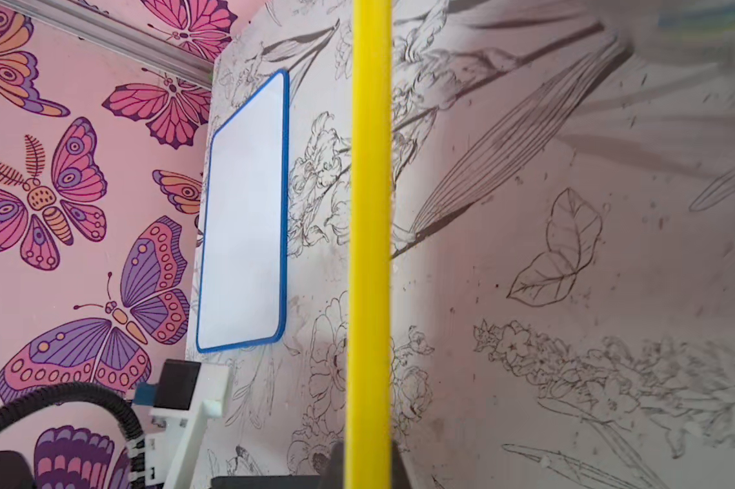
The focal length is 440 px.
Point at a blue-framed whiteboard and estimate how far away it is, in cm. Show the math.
Location: (241, 306)
Endpoints: (240, 346), (244, 104)
Apparent size = √((244 − 240)² + (346 − 104)²) = 242 px
True size ≈ 29.7 cm
Distance = focal length × true size / apparent size = 440 × 29.7 / 242 = 54.0 cm
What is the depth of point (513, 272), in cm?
25.4
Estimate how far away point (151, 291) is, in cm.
67.2
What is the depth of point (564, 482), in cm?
21.4
